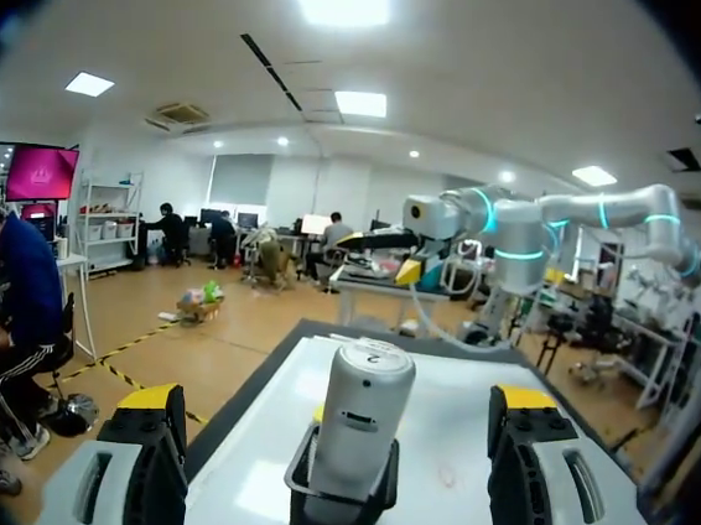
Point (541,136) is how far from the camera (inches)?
92.6 inches from the camera.
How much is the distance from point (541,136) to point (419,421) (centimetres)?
Looks like 356.6 centimetres.
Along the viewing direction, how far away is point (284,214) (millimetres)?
Roughly 4916 millimetres from the viewpoint.
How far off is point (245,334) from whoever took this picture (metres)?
The depth is 2.168 metres.
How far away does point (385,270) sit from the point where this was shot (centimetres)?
The camera is 167.4 centimetres from point (385,270).
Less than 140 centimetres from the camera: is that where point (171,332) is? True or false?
False.
